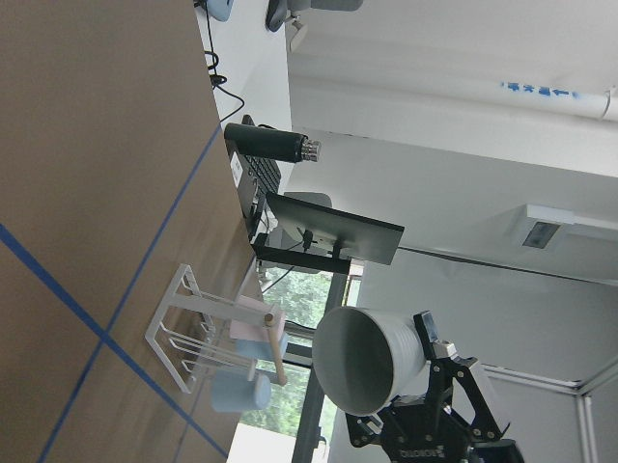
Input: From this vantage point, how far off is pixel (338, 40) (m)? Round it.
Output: 2.7 meters
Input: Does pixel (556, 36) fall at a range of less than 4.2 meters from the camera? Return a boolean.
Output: true
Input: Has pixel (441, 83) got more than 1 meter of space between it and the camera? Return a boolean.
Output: true
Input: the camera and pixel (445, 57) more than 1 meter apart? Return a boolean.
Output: true
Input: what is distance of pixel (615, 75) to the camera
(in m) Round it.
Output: 2.5 meters
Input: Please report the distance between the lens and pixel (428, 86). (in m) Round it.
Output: 2.4 meters
